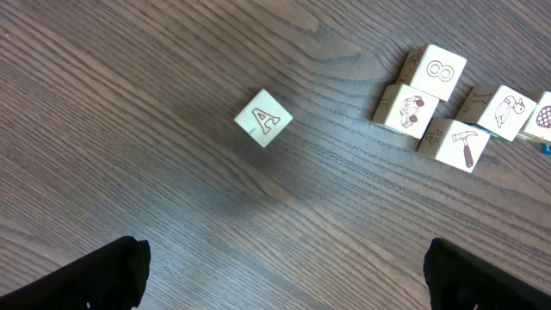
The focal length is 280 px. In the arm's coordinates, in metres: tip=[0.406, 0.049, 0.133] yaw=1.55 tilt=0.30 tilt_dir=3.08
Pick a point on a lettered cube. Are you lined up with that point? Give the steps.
Lettered cube: at (496, 108)
Where the gripper would land: (273, 170)
Offset right in the image ~ 0.156 m
Offset up in the image ~ 0.051 m
Image right, in the arm's axes = (cos(yaw), sin(yaw)) = (cos(1.55), sin(1.55)) = (0.021, 1.000)
Image up, in the arm's axes = (-sin(yaw), cos(yaw)) = (-1.000, 0.021)
Move = offset right * image right + offset up * image up = 0.156 * (0.021, 1.000) + 0.051 * (-1.000, 0.021) = (-0.048, 0.157) m
Goal = tip + move = (0.406, 0.049) + (-0.048, 0.157) = (0.358, 0.206) m
Distance to move = sqrt((-0.048)**2 + 0.157**2) = 0.164 m
Lined up (within 0.02 m)? 0.164 >= 0.02, so no
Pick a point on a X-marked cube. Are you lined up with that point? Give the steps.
X-marked cube: at (405, 112)
Where the gripper would land: (273, 170)
Offset right in the image ~ 0.092 m
Offset up in the image ~ 0.049 m
Image right, in the arm's axes = (cos(yaw), sin(yaw)) = (cos(1.55), sin(1.55)) = (0.021, 1.000)
Image up, in the arm's axes = (-sin(yaw), cos(yaw)) = (-1.000, 0.021)
Move = offset right * image right + offset up * image up = 0.092 * (0.021, 1.000) + 0.049 * (-1.000, 0.021) = (-0.047, 0.093) m
Goal = tip + move = (0.406, 0.049) + (-0.047, 0.093) = (0.359, 0.142) m
Distance to move = sqrt((-0.047)**2 + 0.093**2) = 0.104 m
Lined up (within 0.02 m)? 0.104 >= 0.02, so no
